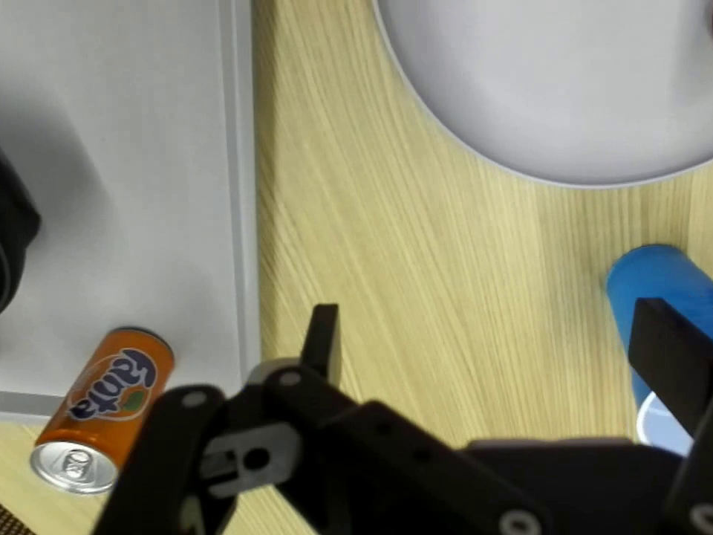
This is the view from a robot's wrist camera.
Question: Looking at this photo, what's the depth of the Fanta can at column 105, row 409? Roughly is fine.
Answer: About 36 cm.

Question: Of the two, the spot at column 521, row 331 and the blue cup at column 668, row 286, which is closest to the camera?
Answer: The blue cup at column 668, row 286.

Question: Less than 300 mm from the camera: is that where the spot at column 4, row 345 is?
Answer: No.

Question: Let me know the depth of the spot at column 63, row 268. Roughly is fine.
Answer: About 39 cm.

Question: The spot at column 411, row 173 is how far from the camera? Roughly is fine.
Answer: About 34 cm.

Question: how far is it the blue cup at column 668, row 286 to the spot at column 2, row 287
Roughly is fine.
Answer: About 39 cm.

